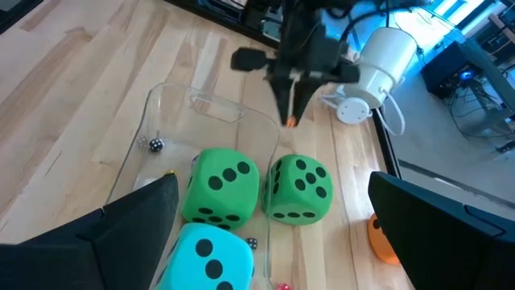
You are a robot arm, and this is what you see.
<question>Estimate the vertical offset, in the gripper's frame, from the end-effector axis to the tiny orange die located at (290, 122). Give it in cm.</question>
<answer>5.1 centimetres down.</answer>
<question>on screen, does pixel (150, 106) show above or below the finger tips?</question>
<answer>Above.</answer>
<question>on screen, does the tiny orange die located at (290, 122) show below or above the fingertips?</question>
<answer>Above.</answer>
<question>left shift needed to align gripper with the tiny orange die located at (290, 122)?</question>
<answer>Nope.</answer>
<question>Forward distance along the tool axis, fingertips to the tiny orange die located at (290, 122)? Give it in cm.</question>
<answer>28.7 centimetres.</answer>
